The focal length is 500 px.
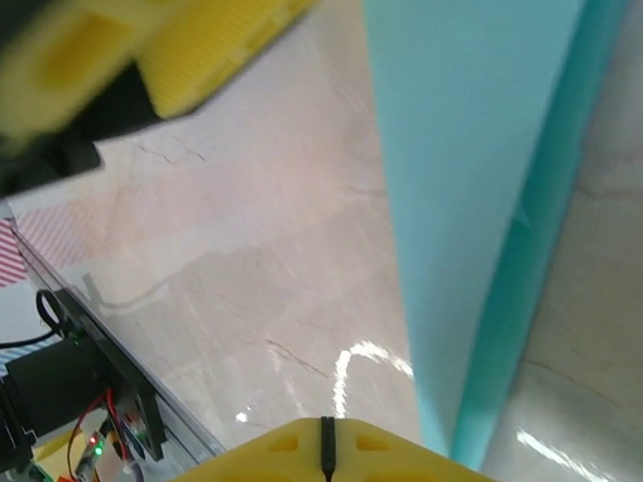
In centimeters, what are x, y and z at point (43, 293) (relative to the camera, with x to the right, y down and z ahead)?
(-24.4, 4.6, 43.2)

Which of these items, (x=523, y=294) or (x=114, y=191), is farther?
(x=114, y=191)

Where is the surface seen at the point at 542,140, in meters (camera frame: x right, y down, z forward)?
(0.035, -0.016, 0.078)

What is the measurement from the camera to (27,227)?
50.8cm

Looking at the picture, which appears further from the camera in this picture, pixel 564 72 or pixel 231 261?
pixel 231 261

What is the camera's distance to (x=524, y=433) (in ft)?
0.325

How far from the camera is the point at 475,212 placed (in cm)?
9.2

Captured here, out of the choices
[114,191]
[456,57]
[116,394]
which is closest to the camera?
[456,57]

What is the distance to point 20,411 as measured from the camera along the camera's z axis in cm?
34.0

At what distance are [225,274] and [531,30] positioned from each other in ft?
0.439

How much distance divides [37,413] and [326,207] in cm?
32.8

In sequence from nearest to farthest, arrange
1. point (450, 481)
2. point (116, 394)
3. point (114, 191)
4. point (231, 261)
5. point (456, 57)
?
point (450, 481) → point (456, 57) → point (231, 261) → point (114, 191) → point (116, 394)

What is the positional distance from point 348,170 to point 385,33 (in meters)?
0.031

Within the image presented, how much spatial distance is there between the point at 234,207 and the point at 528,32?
106 millimetres

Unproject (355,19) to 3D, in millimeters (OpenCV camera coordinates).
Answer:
(7, -44, 99)

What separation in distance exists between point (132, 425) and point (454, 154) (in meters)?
0.360

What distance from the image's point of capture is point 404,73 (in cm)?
9.4

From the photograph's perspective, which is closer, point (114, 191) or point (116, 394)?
point (114, 191)

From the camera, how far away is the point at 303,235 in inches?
5.36

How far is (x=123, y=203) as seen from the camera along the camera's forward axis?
0.808ft

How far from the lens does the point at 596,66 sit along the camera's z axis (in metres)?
0.069

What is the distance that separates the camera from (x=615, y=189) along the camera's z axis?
0.072 metres

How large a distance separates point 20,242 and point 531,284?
627mm
